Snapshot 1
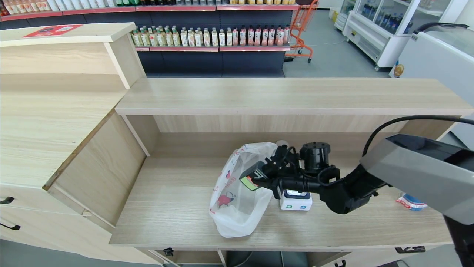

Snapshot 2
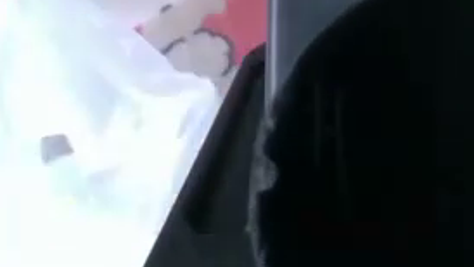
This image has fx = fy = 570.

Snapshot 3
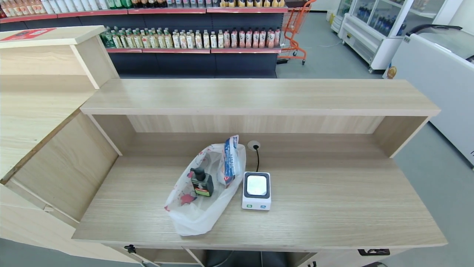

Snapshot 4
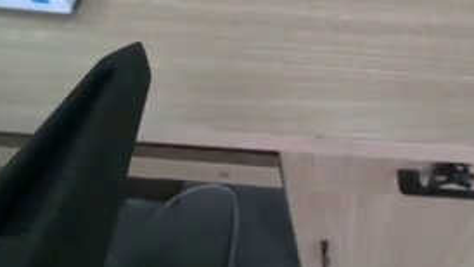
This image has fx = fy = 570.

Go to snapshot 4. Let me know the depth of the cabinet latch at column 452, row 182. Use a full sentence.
As far as I can tell, the cabinet latch at column 452, row 182 is 0.465 meters from the camera.

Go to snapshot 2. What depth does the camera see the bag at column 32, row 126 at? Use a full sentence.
The camera is separated from the bag at column 32, row 126 by 0.208 meters.

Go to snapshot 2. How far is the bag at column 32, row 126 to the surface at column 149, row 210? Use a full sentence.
Going straight from the bag at column 32, row 126 to the surface at column 149, row 210 covers 0.051 meters.

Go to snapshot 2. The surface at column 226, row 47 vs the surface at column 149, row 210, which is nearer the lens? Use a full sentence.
Comparing how far the surface at column 226, row 47 and the surface at column 149, row 210 are from the camera, the nearer is the surface at column 149, row 210.

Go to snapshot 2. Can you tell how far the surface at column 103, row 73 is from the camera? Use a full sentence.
In camera coordinates, the surface at column 103, row 73 has a depth of 0.228 meters.

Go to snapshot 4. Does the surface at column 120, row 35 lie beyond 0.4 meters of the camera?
Yes.

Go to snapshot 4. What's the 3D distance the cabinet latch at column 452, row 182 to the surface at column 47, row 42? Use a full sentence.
The actual distance between the cabinet latch at column 452, row 182 and the surface at column 47, row 42 is close to 0.361 meters.

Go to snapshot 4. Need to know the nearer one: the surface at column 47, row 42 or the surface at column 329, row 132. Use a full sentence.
Between the surface at column 329, row 132 and the surface at column 47, row 42, the nearer to the camera turns out to be the surface at column 329, row 132.

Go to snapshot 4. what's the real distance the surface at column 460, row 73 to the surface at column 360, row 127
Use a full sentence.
The estimated distance from the surface at column 360, row 127 to the surface at column 460, row 73 is 0.095 meters.

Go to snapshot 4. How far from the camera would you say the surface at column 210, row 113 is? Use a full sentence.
Seen from the camera, the surface at column 210, row 113 lies at a depth of 0.443 meters.

